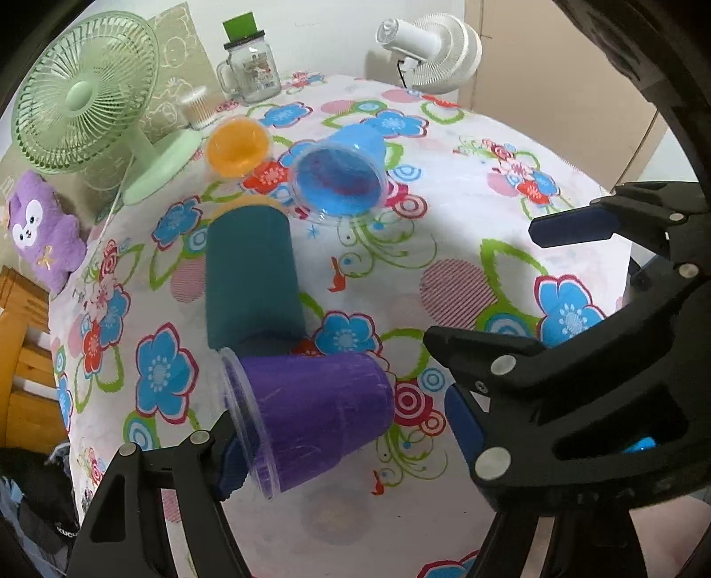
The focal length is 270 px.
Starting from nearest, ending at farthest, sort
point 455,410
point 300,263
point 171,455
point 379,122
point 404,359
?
point 171,455 → point 455,410 → point 404,359 → point 300,263 → point 379,122

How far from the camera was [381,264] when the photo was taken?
20.7 centimetres

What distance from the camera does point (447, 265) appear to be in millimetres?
201

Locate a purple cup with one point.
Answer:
(310, 413)

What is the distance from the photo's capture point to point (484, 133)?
268mm

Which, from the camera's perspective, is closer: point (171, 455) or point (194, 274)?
point (171, 455)

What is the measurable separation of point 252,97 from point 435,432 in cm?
55.0

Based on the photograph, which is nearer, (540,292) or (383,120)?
(540,292)

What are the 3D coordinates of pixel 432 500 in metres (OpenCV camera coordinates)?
(0.048, 0.123, 0.140)

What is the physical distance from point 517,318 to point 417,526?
0.163 meters

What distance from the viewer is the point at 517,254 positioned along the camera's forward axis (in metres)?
0.199

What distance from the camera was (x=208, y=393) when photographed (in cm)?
18.1

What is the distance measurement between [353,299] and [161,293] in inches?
7.67

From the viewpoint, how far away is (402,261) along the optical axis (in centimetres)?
20.6

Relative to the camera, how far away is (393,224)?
221mm

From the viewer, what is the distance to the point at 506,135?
0.267 meters

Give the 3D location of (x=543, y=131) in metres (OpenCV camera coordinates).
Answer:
(0.821, -0.788, 0.802)

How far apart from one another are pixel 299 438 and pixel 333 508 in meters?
0.102
